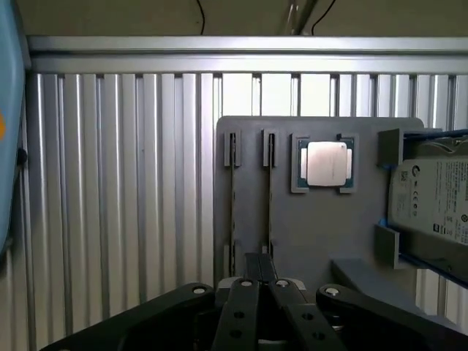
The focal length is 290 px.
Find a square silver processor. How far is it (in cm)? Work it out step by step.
Pixel: (327, 168)
Endpoints: (326, 142), (326, 186)
Apparent size = 186 - 142 = 44 px
True size ≈ 4.2 cm
Distance from the camera = focal length · true size / apparent size = 290 · 4.2 / 44 = 27.7 cm
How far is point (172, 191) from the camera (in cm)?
29.9
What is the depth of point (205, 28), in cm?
110.9
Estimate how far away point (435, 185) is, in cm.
21.9
